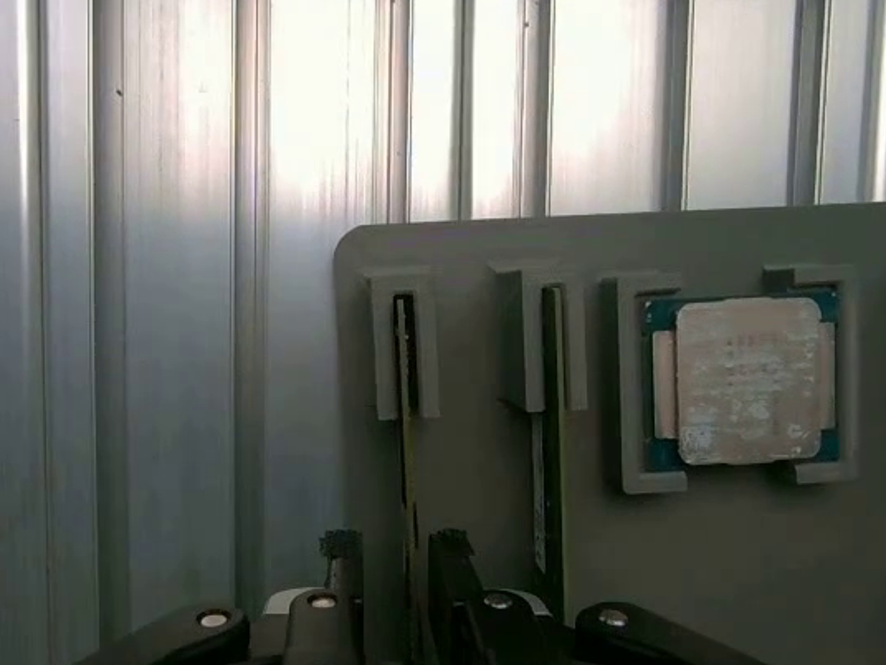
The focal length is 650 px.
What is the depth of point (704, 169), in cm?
18.6
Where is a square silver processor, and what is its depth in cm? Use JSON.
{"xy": [747, 351], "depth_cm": 16.8}
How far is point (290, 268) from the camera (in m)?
0.184
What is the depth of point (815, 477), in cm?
17.3
